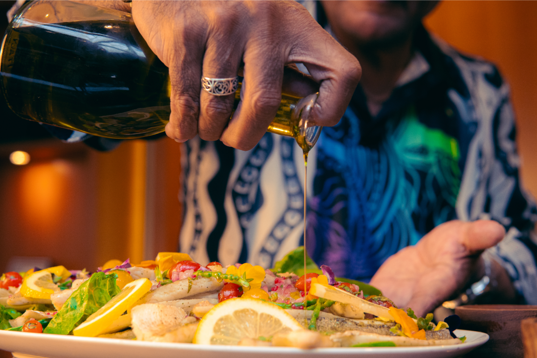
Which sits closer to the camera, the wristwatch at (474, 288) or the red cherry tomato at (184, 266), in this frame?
That's the red cherry tomato.

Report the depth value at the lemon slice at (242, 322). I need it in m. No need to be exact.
The lemon slice at (242, 322) sits about 0.29 m away.

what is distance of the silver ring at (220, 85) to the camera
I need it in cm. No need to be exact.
The camera is 32 cm from the silver ring at (220, 85).

